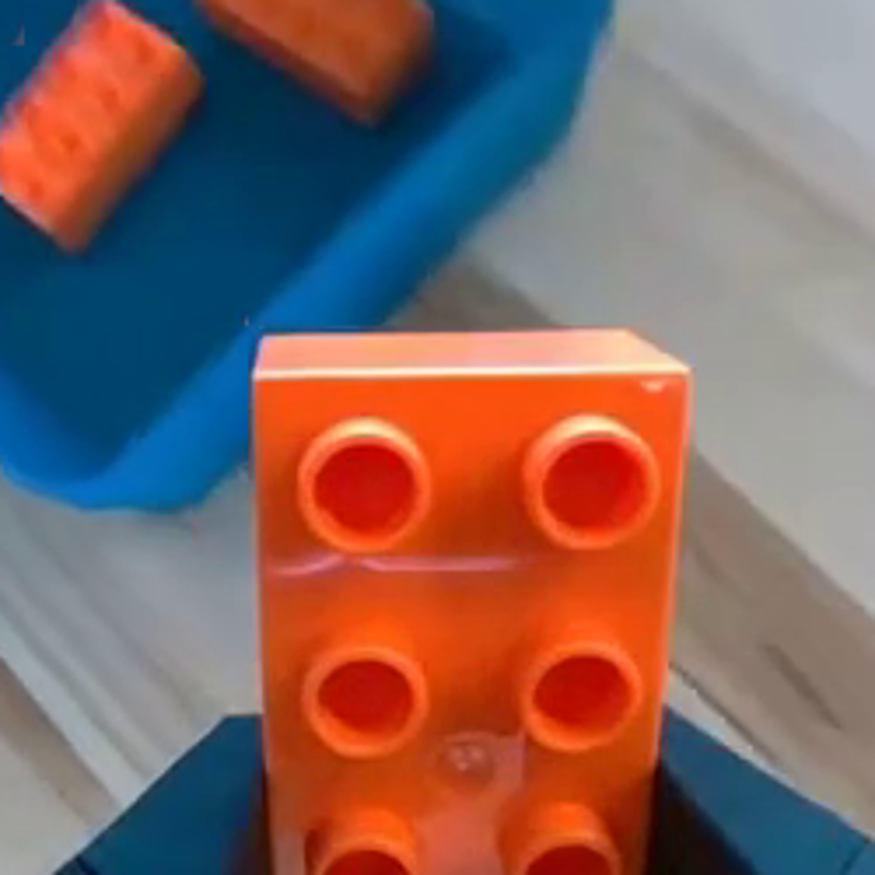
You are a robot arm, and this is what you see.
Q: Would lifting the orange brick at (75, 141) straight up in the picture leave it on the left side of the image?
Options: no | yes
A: yes
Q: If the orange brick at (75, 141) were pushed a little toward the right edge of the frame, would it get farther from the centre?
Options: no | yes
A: no
